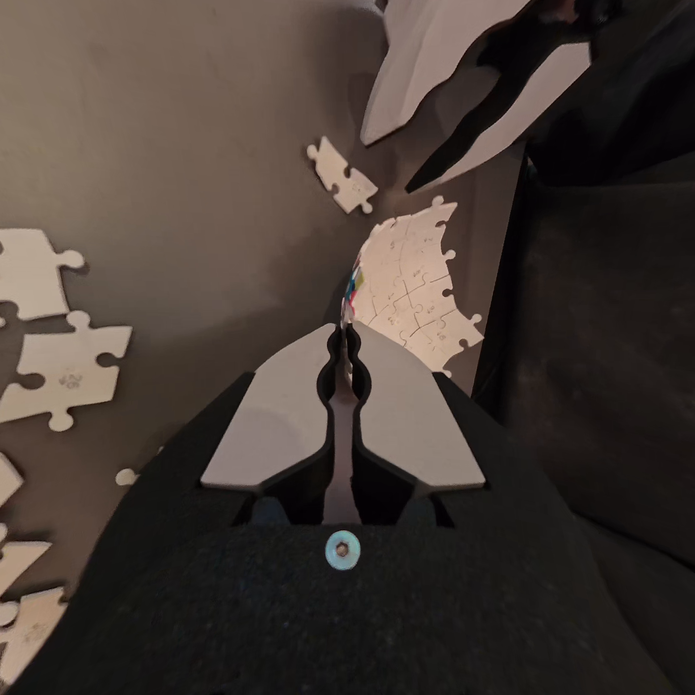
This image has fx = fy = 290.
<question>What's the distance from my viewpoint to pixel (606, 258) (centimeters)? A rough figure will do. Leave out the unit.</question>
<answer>23</answer>
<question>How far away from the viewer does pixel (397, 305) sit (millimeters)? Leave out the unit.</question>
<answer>185</answer>
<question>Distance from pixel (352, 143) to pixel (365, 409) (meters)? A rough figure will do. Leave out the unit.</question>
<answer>0.16</answer>
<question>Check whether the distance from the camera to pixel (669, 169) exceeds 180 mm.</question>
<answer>yes</answer>
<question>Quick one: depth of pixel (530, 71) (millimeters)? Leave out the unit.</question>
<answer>130</answer>
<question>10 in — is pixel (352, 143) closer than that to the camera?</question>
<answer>yes</answer>
